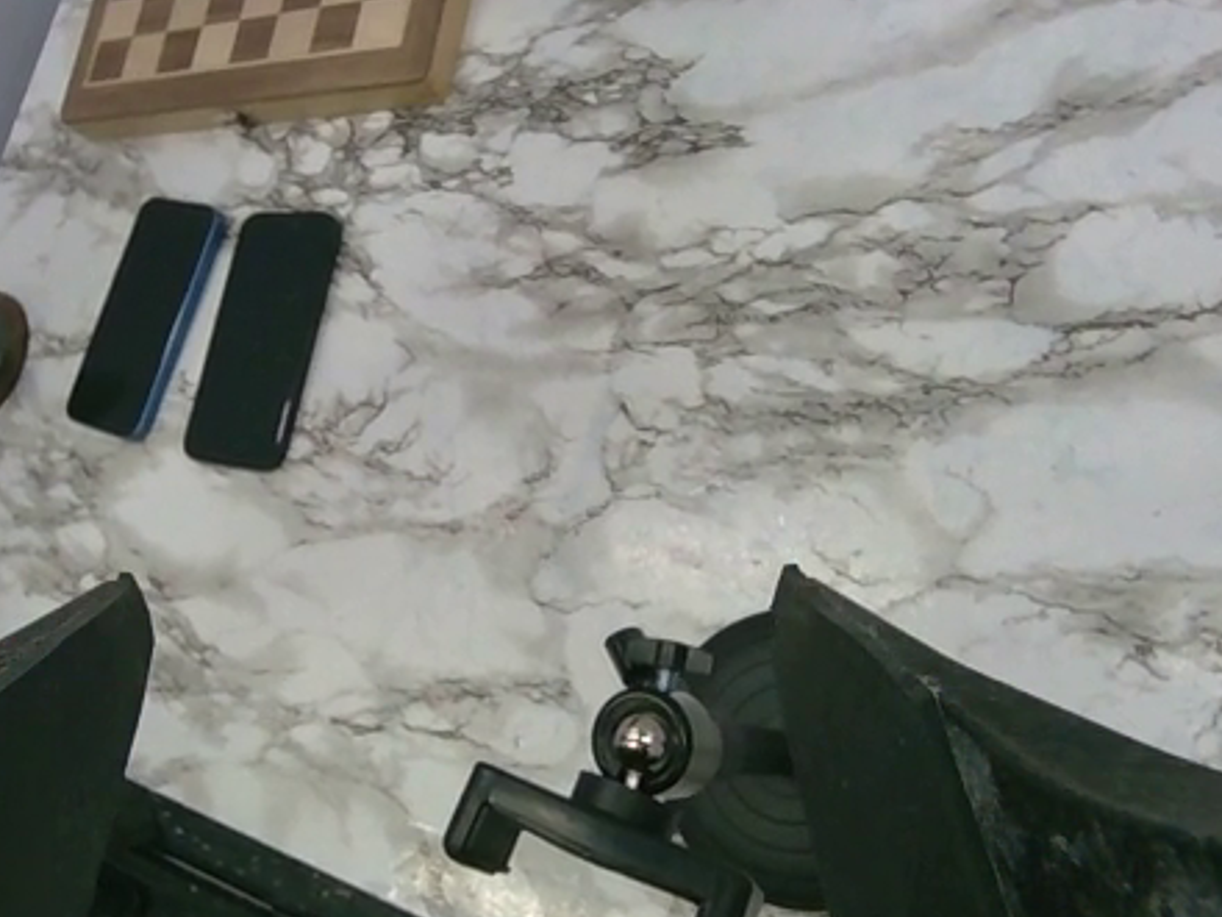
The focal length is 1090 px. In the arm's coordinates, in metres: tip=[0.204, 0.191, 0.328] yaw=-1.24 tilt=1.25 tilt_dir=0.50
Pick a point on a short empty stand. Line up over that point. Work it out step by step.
Short empty stand: at (648, 771)
Where the gripper would land: (867, 759)
Offset right in the picture ≈ -0.024 m
Offset up in the picture ≈ -0.013 m
Picture right, in the arm's axes = (cos(yaw), sin(yaw)) = (cos(-1.24), sin(-1.24)) = (0.325, -0.946)
Picture up, in the arm's axes = (-sin(yaw), cos(yaw)) = (0.946, 0.325)
Move = offset right × picture right + offset up × picture up = -0.024 × (0.325, -0.946) + (-0.013) × (0.946, 0.325) = (-0.020, 0.018) m
Goal = tip + move = (0.204, 0.191) + (-0.020, 0.018) = (0.184, 0.209) m
Length of the move = √((-0.020)² + 0.018²) = 0.027 m
Already lined up (within 0.02 m)? 0.027 ≥ 0.02, so no
